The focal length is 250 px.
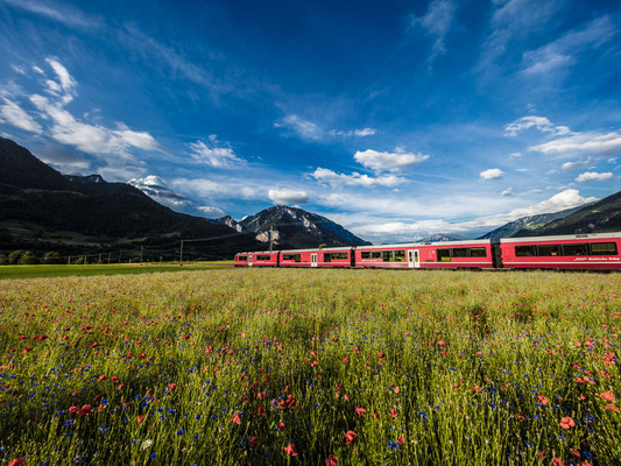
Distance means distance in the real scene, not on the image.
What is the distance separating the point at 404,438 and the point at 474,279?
45.4 feet

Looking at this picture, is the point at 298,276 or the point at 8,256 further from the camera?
the point at 8,256

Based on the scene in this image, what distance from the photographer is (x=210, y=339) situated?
156 inches

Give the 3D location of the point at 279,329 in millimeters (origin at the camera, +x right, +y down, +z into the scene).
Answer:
(-554, 1752, 4436)

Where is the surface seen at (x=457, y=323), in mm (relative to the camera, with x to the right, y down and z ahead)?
(2795, 1738, 4614)

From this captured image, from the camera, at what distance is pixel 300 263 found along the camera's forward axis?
37259 millimetres

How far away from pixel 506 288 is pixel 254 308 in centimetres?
886

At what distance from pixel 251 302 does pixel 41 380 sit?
4.75m

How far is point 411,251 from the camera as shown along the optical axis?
26889 millimetres

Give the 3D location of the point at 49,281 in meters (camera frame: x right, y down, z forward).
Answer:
(-13.62, 2.60, 13.15)

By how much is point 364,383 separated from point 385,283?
9078 millimetres

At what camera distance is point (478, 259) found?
2234cm

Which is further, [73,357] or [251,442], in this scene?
[73,357]

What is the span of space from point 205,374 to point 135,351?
1496 mm

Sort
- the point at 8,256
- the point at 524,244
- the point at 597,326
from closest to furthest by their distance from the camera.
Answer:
the point at 597,326 → the point at 524,244 → the point at 8,256

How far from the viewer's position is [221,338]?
4.12 metres

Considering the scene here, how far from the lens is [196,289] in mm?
9652

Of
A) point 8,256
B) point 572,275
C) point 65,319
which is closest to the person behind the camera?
point 65,319

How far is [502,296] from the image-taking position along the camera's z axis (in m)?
6.82

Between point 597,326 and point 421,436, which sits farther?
point 597,326

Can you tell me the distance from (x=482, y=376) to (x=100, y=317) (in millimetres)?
6623

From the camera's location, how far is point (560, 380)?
2.45 metres

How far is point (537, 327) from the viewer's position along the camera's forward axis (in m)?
3.98
